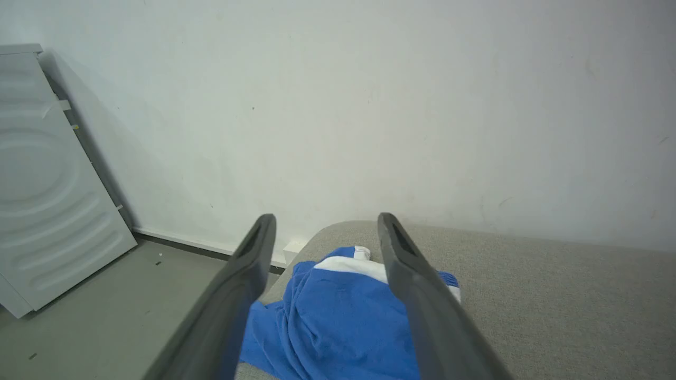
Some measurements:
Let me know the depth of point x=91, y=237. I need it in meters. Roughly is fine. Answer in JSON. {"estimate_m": 0.99}
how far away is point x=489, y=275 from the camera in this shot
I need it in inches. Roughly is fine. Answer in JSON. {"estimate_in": 13}
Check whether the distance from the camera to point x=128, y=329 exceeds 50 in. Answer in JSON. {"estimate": false}
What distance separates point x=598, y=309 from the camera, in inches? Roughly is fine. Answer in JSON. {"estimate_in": 10}
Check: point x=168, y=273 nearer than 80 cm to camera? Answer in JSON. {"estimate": false}
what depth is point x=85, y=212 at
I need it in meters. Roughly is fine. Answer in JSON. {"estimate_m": 0.95}
